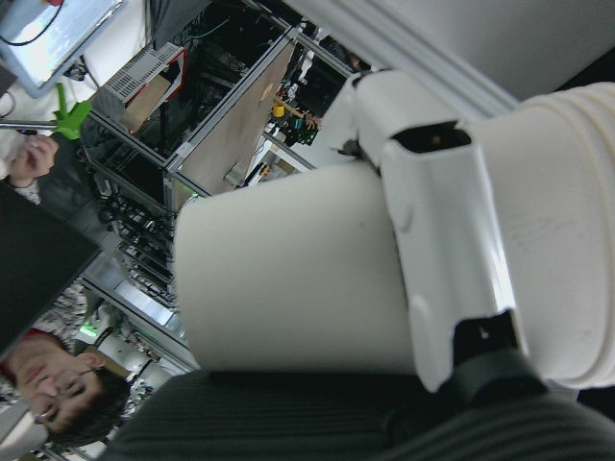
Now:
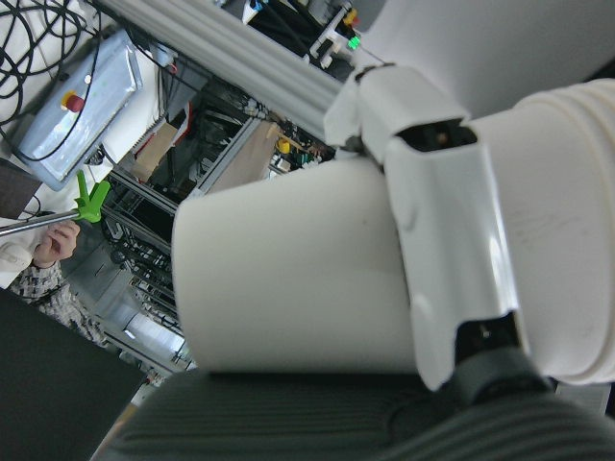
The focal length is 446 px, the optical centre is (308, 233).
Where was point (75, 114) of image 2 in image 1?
[55, 8]
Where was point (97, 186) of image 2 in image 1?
[78, 105]
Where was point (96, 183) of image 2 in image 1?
[77, 103]
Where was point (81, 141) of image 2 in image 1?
[60, 47]
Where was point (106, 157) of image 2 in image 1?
[88, 75]
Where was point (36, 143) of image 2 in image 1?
[11, 34]
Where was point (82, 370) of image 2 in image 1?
[39, 234]
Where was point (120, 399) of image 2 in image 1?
[77, 265]
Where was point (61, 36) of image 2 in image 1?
out of view
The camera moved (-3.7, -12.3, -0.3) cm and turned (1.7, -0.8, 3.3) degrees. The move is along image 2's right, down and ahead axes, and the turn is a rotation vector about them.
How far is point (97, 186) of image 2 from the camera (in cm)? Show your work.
Same point in image 1: (78, 105)
Lens distortion: small
With the camera's turn undone = (78, 105) rotated by (-1.7, 0.8, -3.3) degrees = (81, 133)
Shift in y = 133 − 186 = -53 px
Pixels from centre = 133 − 233 = -100 px
Depth = (focal length × move down − pixels from centre × move ahead) / shift = (446 × (-12.3) − (-100) × (-0.3)) / (-53) = (-5485.8 − 30) / (-53) = -5515.8 / (-53) = 104.1 cm
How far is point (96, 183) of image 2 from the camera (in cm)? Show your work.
Same point in image 1: (77, 103)
Lens distortion: small
With the camera's turn undone = (77, 103) rotated by (-1.7, 0.8, -3.3) degrees = (80, 131)
Shift in y = 131 − 183 = -52 px
Pixels from centre = 131 − 233 = -102 px
Depth = (focal length × move down − pixels from centre × move ahead) / shift = (446 × (-12.3) − (-102) × (-0.3)) / (-52) = (-5485.8 − 30.6) / (-52) = -5516.4 / (-52) = 106.1 cm
